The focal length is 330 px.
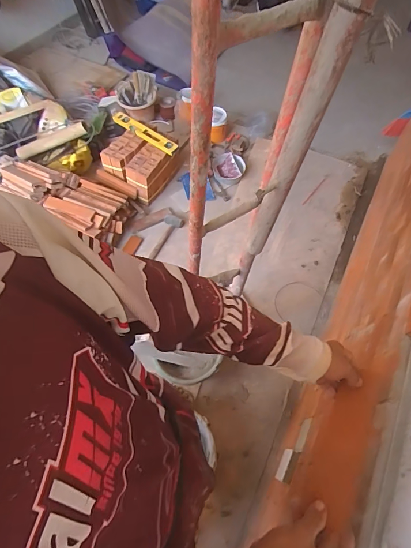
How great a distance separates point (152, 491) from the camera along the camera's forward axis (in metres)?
0.353

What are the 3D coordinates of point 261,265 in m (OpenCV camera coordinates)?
(0.280, -0.049, 1.602)

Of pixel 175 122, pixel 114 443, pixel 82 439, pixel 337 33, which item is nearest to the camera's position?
pixel 82 439

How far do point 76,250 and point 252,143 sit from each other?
196.8cm

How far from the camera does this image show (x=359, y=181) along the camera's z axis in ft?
6.074

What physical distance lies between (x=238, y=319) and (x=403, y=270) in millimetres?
533

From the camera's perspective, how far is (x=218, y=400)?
1.383 metres

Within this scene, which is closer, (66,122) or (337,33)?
(337,33)

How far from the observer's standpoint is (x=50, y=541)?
0.705ft

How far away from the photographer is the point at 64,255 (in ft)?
0.886

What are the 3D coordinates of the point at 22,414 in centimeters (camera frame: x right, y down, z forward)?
(-10.6, 8.1, 20.8)

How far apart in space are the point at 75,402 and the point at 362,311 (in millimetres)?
900

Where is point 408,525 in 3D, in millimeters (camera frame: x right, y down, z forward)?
(264, 323, 431)

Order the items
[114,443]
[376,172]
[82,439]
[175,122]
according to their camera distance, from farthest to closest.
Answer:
[175,122] → [376,172] → [114,443] → [82,439]

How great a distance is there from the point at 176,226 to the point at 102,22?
162.5 cm

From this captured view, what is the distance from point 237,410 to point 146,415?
110.1 cm

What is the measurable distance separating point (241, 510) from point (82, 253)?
1.254m

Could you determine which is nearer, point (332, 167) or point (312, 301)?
point (312, 301)

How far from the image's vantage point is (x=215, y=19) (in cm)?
27.9

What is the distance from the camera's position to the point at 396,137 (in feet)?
6.060

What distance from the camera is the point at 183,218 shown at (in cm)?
178.1

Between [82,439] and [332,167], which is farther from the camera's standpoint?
[332,167]

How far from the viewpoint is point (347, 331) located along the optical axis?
1.001 metres
